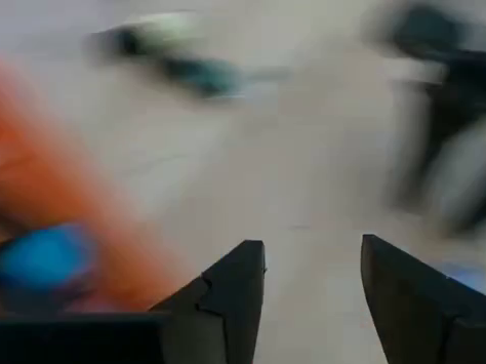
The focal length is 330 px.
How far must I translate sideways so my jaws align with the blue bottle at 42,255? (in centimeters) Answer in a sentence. Relative to the jaws, the side-to-side position of the blue bottle at 42,255 is 11.1 centimeters left.
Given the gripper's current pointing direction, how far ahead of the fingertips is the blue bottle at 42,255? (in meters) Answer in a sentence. Measured along the approach axis, the fingertips are short of the blue bottle at 42,255 by 0.024 meters.
